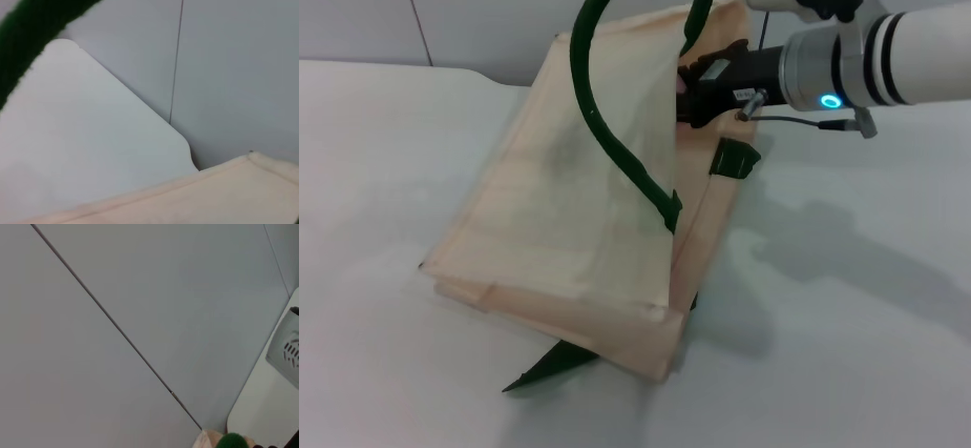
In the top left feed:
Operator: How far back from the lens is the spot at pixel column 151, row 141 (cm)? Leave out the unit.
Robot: 47.7
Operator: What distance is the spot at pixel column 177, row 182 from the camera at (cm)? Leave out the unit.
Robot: 39.9
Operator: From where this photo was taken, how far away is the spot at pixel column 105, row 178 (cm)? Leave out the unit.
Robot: 42.0
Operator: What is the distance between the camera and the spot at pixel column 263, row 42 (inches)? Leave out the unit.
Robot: 13.0
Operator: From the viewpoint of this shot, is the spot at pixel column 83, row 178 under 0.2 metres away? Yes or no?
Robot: no
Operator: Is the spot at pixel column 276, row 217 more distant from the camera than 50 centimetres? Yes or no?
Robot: no
